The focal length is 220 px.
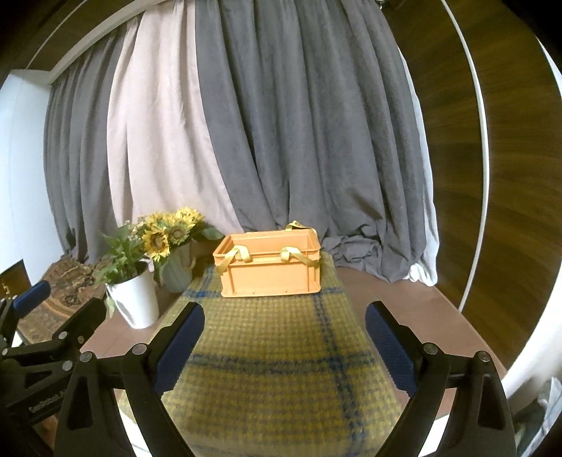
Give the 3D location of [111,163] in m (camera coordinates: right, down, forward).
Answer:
(-0.689, -0.314, 0.618)

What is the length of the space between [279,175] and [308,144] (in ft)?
0.472

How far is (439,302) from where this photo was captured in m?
0.486

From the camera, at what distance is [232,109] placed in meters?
0.563

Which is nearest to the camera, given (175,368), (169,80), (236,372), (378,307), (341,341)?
(175,368)

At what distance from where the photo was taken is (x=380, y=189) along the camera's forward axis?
599mm

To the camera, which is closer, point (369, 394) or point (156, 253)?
point (369, 394)

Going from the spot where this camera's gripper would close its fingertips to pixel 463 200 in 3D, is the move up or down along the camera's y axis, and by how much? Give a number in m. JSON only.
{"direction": "up", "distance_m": 0.144}

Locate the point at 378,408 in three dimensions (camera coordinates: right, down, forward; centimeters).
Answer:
(15.3, 27.1, 24.9)

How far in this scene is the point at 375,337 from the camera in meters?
0.092

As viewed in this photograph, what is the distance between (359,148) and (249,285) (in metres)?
0.510

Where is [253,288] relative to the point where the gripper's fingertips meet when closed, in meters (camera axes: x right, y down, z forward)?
(-0.087, 0.095, 0.476)

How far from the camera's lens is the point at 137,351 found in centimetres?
6.2

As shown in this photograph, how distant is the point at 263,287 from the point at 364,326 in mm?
297

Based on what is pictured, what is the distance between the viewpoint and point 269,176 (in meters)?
0.672

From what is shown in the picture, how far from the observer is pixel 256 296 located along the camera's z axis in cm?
61.0

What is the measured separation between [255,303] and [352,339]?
28.2 cm

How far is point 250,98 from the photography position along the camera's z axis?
0.561m

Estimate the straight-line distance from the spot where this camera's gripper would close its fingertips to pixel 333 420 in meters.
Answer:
0.280

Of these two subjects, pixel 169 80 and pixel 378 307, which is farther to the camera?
pixel 169 80

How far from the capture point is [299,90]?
1.767 feet

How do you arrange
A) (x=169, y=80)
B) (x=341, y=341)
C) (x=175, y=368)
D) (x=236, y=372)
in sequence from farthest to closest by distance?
(x=169, y=80)
(x=341, y=341)
(x=236, y=372)
(x=175, y=368)

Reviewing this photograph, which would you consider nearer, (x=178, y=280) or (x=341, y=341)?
(x=341, y=341)

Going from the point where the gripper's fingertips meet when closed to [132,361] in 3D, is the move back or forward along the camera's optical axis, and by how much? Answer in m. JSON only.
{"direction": "back", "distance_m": 0.073}

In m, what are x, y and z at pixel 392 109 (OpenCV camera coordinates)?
(0.305, -0.372, 0.467)

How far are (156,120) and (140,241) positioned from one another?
1.475ft

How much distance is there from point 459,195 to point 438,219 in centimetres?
12.4
